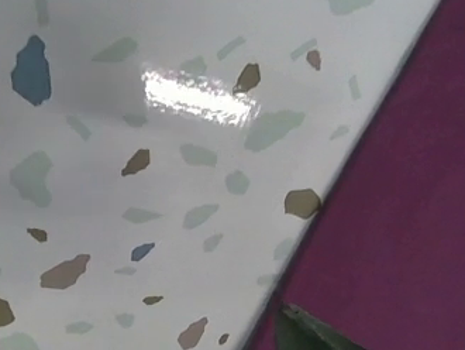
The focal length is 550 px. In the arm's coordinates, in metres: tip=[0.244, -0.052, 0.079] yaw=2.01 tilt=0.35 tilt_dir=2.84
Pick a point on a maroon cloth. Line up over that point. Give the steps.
Maroon cloth: pixel (450, 253)
Going straight down, the gripper lands at: (89, 192)
Gap right in the image ~ 0.178 m
Gap up in the image ~ -0.058 m
Image right, in the arm's axes = (cos(yaw), sin(yaw)) = (cos(2.01), sin(2.01)) = (-0.425, 0.905)
Image up, in the arm's axes = (-sin(yaw), cos(yaw)) = (-0.905, -0.425)
Move = gap right * image right + gap up * image up = 0.178 * (-0.425, 0.905) + (-0.058) * (-0.905, -0.425) = (-0.023, 0.186) m
Target = tip + move = (0.244, -0.052) + (-0.023, 0.186) = (0.221, 0.134) m
Length of the move = sqrt((-0.023)**2 + 0.186**2) = 0.187 m
Already lined up (within 0.02 m)? 0.187 >= 0.02, so no
